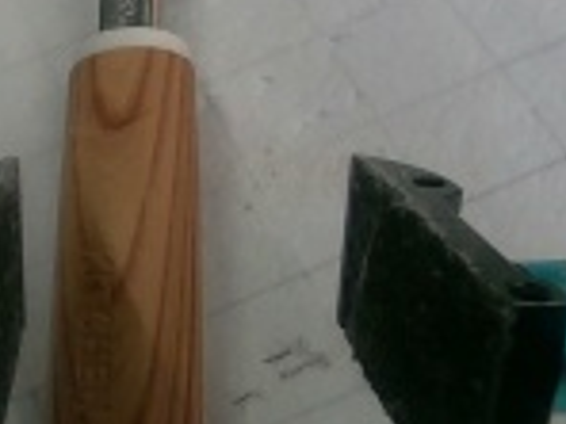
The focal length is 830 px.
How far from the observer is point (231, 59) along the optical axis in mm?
152

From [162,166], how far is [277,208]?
0.091ft

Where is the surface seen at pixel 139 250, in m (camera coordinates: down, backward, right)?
(0.005, -0.114, -0.020)

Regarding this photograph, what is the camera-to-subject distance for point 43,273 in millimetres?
133

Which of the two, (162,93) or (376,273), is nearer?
(376,273)

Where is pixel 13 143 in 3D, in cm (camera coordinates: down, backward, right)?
(-1.2, -14.3, -4.8)

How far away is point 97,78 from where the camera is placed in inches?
4.87

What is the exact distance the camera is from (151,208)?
0.116 metres

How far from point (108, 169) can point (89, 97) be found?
13 millimetres

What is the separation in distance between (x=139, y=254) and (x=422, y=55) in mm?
68

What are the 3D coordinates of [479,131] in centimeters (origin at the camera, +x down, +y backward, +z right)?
(-1.4, -14.9, 3.2)

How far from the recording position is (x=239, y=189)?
0.142m

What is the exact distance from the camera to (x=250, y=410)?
128 millimetres

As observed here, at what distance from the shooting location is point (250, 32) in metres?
0.155

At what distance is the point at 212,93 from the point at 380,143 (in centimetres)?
3.0

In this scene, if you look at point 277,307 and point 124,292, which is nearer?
point 124,292

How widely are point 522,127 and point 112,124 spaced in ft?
0.229

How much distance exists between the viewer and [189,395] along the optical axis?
11.1 centimetres

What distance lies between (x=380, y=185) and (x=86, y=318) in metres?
0.047

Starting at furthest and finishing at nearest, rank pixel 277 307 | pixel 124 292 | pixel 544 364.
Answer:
pixel 277 307 → pixel 124 292 → pixel 544 364

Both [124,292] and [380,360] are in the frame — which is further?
[124,292]

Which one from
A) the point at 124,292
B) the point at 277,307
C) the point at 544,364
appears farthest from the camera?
the point at 277,307

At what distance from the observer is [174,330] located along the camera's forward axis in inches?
4.43
